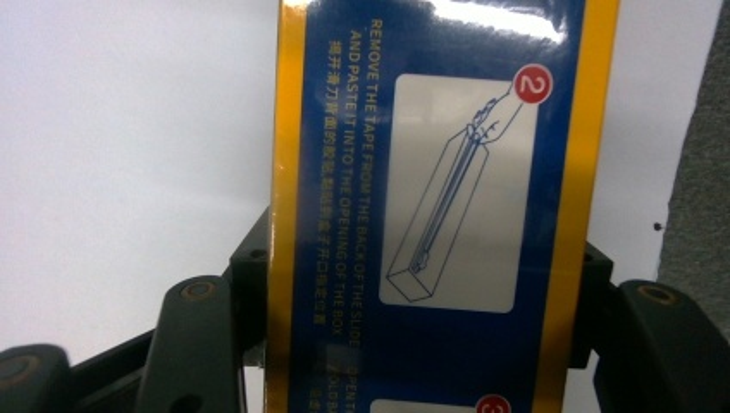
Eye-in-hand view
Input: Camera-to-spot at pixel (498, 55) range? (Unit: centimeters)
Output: 6.3 centimeters.
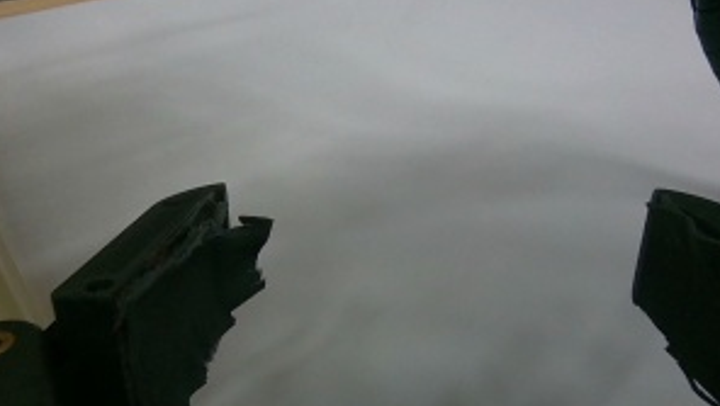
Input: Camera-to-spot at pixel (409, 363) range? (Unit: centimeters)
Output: 19.4 centimeters.
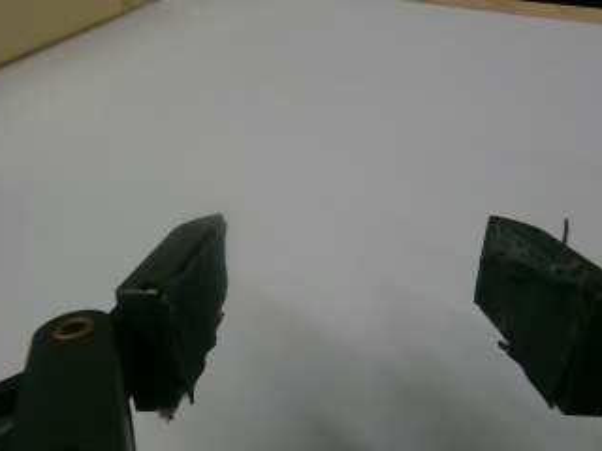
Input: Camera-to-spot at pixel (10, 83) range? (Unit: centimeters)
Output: 38.6 centimeters.
